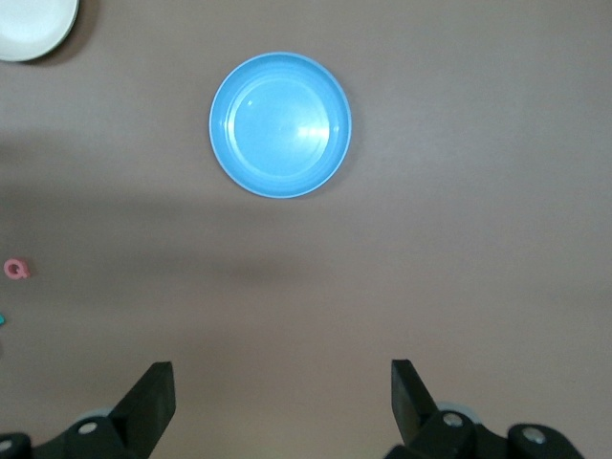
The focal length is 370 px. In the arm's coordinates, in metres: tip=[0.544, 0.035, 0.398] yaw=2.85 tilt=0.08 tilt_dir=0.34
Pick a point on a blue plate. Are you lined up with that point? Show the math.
Blue plate: pixel (279, 126)
Going straight down, the gripper lands at: (316, 226)
Error right in the picture ≈ -0.051 m
Error up in the picture ≈ 0.146 m
Picture right, in the arm's axes = (cos(yaw), sin(yaw)) = (cos(2.85), sin(2.85)) = (-0.958, 0.287)
Picture up, in the arm's axes = (-sin(yaw), cos(yaw)) = (-0.287, -0.958)
Move = error right * picture right + error up * picture up = -0.051 * (-0.958, 0.287) + 0.146 * (-0.287, -0.958) = (0.007, -0.155) m
New position = tip + move = (0.544, 0.035) + (0.007, -0.155) = (0.551, -0.120) m
Length of the move = sqrt(0.007^2 + (-0.155)^2) = 0.155 m
Lined up (within 0.02 m)? 0.155 >= 0.02, so no
